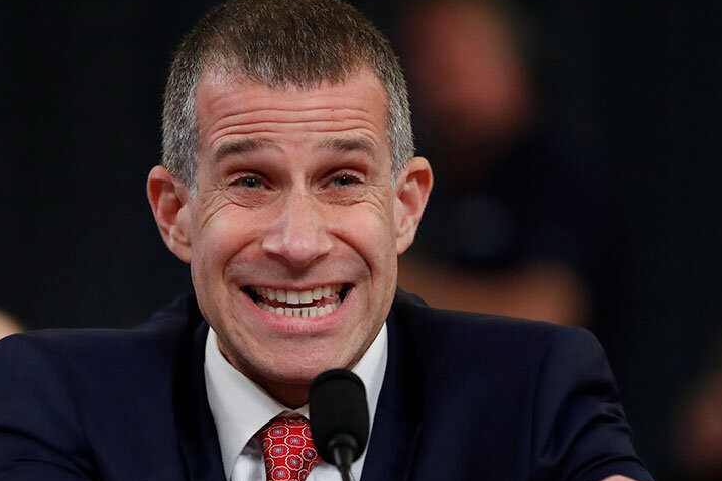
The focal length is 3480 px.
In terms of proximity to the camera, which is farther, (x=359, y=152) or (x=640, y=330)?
(x=640, y=330)

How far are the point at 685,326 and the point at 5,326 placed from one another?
4.61m

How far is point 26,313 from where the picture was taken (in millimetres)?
9905

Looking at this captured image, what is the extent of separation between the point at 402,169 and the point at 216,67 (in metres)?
0.27

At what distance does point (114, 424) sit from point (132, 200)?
20.9ft

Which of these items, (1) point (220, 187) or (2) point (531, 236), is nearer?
(1) point (220, 187)

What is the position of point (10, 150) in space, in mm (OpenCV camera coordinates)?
(-1011, -259, 10048)

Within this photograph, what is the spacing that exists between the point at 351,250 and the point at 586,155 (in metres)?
5.81

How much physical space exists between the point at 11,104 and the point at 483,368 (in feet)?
21.2

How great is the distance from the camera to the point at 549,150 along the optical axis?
26.5 ft

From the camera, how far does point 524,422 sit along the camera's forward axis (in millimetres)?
3594

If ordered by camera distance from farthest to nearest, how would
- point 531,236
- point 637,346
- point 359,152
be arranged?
point 637,346 > point 531,236 > point 359,152

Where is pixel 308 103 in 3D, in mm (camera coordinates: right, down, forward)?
(-55, -141, 3598)

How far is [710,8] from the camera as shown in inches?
397

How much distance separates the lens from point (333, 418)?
120 inches

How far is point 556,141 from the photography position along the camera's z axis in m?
8.23

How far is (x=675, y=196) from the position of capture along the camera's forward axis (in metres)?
10.0

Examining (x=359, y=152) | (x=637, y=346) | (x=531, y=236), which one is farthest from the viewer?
(x=637, y=346)

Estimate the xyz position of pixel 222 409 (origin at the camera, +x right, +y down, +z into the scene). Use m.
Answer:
(-0.15, 0.18, 3.76)

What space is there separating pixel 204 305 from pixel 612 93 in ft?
20.9

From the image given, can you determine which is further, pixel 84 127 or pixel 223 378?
pixel 84 127

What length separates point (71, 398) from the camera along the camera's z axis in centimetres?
369

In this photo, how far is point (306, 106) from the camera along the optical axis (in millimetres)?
3596
